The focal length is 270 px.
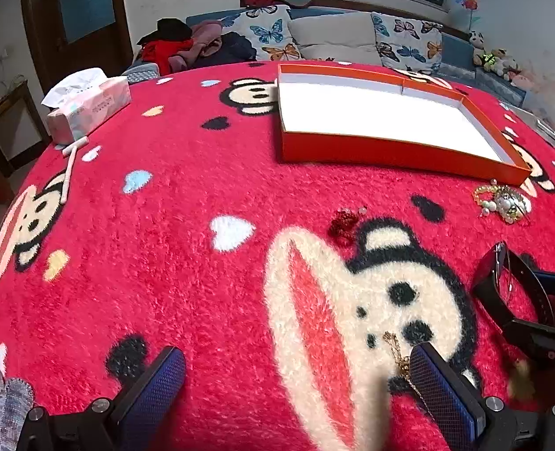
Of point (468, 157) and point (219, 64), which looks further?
point (219, 64)

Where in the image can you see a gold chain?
(403, 364)

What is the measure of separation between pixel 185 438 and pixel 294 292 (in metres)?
0.10

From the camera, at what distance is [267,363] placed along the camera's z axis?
12.7 cm

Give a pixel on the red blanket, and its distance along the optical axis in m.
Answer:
(164, 247), 0.177 m

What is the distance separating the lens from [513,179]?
0.751 ft

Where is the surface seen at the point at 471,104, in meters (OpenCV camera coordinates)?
(0.293, -0.207, 0.317)

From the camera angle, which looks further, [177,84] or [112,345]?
[177,84]

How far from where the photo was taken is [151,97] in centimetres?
36.7

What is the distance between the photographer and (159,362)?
9.0 cm

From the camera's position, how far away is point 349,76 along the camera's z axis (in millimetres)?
335

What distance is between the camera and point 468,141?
0.28 metres

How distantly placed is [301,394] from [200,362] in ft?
0.18

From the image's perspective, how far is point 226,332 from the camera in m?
0.14

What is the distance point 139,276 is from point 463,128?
0.42 meters

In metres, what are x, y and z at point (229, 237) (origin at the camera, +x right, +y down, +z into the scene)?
(-0.032, 0.007, 0.181)

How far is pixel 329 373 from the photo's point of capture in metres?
0.12

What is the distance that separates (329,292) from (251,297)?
0.148 feet

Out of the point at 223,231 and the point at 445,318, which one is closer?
the point at 445,318
